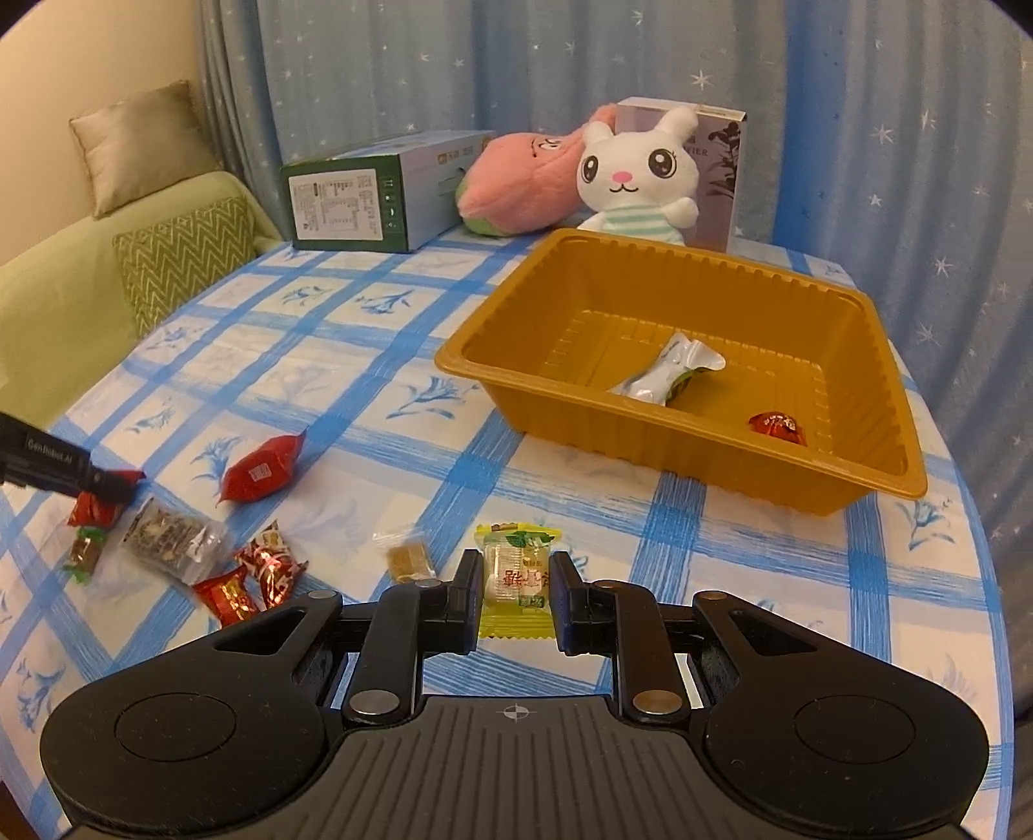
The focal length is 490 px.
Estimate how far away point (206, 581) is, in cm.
20.8
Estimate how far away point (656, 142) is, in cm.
37.0
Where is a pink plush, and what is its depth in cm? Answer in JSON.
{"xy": [517, 180], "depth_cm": 49.4}
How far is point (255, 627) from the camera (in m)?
0.073
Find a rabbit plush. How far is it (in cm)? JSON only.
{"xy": [640, 174], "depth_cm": 38.0}
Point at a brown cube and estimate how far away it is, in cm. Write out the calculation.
Location: (407, 559)
Opposite edges: (385, 563), (427, 549)
Size in pixels = √((427 - 385)² + (563 - 549)²) = 44 px
Real size ≈ 2.2 cm
Depth = focal length × real size / size in pixels = 490 × 2.2 / 44 = 24.5 cm
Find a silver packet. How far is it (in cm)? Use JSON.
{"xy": [669, 371], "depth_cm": 30.3}
